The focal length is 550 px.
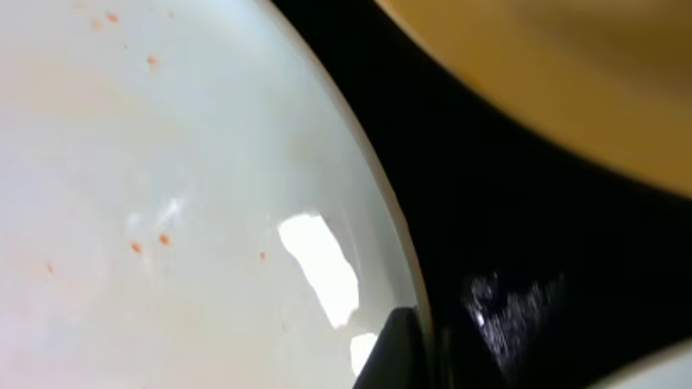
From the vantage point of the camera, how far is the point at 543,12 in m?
0.093

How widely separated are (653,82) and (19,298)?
0.143 m

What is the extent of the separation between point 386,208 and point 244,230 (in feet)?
0.101

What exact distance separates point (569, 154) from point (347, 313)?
5.4 cm

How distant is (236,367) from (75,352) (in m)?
0.040

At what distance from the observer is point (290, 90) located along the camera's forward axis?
106 millimetres

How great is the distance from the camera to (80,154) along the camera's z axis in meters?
0.124

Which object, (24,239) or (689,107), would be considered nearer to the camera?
(689,107)

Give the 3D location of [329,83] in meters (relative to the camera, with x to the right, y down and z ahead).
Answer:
(-0.003, -0.021, 0.104)

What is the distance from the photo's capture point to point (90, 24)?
11.6 cm

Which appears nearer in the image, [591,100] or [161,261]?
[591,100]

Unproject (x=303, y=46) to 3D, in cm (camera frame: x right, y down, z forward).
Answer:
(-0.8, -2.8, 10.4)

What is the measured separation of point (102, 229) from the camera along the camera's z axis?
12.6 cm

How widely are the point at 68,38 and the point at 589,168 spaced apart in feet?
0.355

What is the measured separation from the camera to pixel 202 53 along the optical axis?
0.362ft

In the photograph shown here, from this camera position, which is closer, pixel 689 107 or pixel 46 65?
pixel 689 107

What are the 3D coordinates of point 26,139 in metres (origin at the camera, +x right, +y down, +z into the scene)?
(-0.068, -0.012, 0.126)

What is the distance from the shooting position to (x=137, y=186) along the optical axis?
0.121 m

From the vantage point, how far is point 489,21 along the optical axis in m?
0.096

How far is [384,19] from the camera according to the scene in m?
0.100
